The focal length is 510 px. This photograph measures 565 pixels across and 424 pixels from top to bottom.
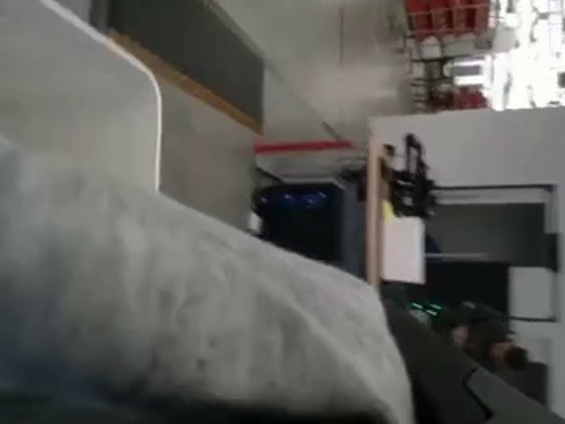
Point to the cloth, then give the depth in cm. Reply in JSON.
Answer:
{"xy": [287, 353], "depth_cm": 6.2}

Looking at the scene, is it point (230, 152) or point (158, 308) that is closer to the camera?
point (158, 308)

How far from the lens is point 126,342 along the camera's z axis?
60mm

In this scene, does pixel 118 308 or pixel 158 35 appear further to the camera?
pixel 158 35

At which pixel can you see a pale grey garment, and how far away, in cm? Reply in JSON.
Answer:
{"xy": [82, 304], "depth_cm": 6.1}

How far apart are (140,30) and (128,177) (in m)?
1.720

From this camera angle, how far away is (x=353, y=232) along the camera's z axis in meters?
2.905

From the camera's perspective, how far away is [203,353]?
6.1 cm

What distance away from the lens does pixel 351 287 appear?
7.4 centimetres

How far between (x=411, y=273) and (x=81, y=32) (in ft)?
7.998

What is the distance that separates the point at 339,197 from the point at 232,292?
287.9 centimetres

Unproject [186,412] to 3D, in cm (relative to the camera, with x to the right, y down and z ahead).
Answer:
(-1.1, 2.4, 6.0)

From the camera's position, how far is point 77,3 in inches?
65.01

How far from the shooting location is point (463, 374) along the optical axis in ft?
0.220

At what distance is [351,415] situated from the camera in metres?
0.059

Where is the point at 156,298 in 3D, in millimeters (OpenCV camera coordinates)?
(-15, 11, 62)

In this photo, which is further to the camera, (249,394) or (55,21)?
(55,21)

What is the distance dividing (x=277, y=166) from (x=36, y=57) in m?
2.803

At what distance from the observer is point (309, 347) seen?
0.063m
